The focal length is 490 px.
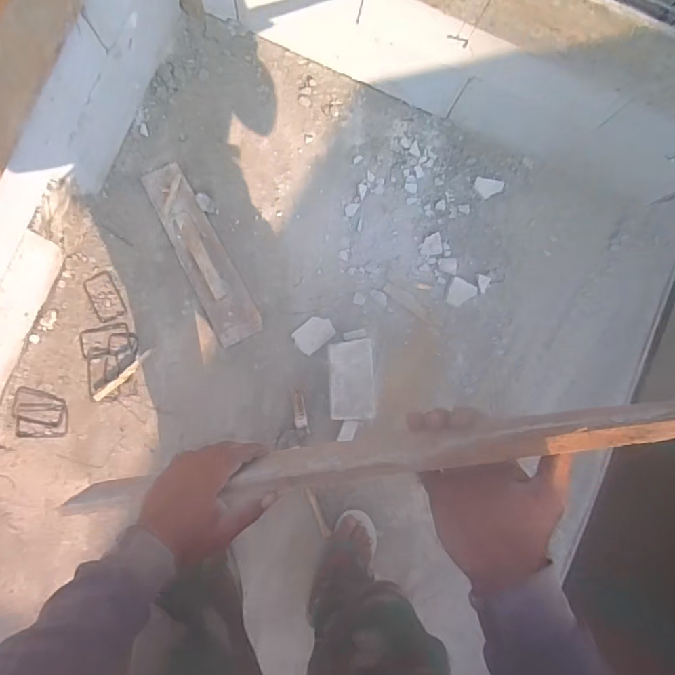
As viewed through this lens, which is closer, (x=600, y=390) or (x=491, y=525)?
(x=491, y=525)

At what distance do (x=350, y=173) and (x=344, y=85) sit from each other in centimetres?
24.3

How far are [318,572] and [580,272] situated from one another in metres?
1.05

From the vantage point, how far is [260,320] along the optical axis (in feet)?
4.25

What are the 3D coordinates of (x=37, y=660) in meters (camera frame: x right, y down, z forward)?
(-0.227, 0.244, 0.377)

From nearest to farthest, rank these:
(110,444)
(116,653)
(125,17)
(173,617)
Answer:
1. (116,653)
2. (173,617)
3. (125,17)
4. (110,444)

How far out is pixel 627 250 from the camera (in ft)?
4.39

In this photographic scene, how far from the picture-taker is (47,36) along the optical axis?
87.3cm

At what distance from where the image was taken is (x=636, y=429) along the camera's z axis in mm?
358

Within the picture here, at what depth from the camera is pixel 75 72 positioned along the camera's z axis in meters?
0.98

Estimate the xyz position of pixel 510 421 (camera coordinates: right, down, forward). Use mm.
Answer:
(154, 75, 439)

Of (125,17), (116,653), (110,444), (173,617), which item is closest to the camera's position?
(116,653)

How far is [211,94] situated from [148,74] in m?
0.16

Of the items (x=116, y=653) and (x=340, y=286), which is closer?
(x=116, y=653)

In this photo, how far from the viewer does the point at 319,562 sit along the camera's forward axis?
1256 mm

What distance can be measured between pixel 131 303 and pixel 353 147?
2.326 ft

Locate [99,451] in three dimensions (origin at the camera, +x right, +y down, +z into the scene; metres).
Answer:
(-0.595, 0.286, 1.245)

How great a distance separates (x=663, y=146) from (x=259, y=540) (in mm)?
1315

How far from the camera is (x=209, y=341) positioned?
4.216 ft

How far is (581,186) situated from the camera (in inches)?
50.92

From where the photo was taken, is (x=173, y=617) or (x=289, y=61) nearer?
(x=173, y=617)

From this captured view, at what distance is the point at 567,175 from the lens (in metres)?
1.30

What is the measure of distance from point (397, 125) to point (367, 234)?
1.008ft
